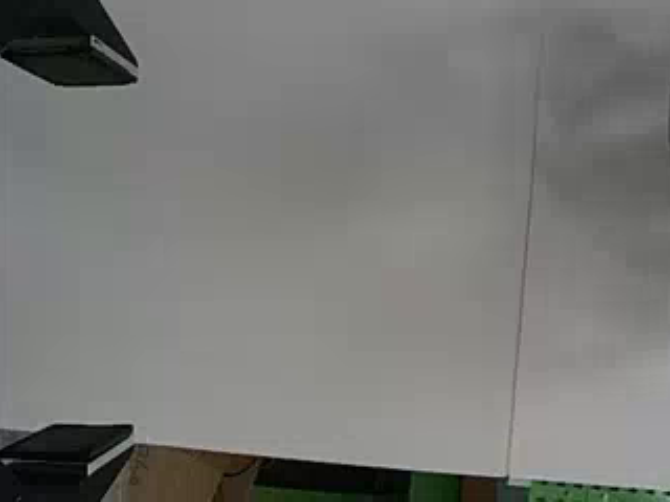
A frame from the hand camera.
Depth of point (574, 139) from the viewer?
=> Maybe 0.374 meters.
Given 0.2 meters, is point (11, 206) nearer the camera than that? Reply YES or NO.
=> NO
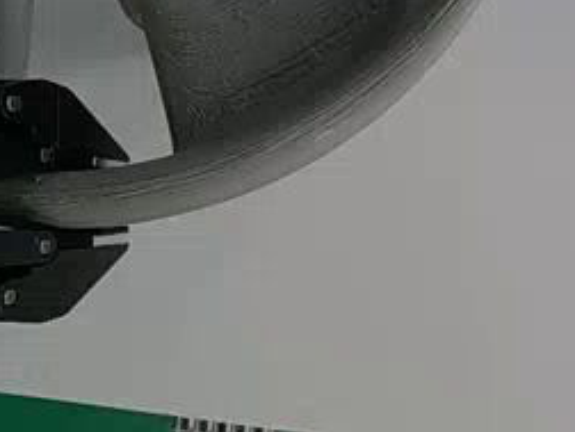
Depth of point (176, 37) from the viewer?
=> Maybe 0.145 meters.
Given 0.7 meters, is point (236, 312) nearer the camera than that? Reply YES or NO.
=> YES
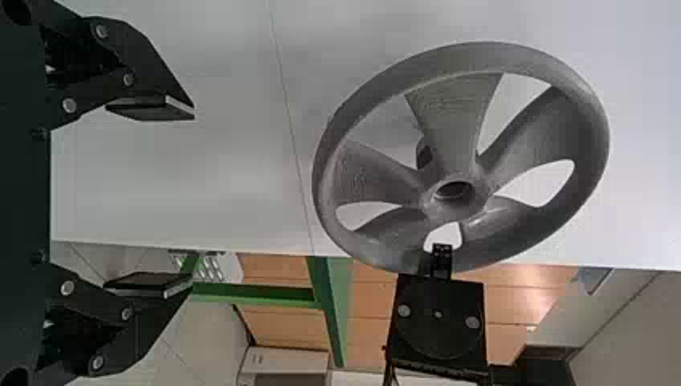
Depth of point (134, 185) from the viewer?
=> Maybe 0.583 meters.
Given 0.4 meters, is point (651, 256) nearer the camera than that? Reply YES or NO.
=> NO
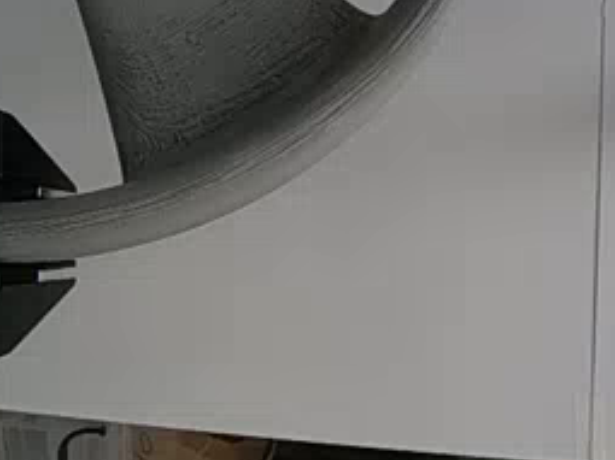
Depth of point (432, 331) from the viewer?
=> Maybe 0.384 meters.
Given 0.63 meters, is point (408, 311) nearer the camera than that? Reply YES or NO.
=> YES
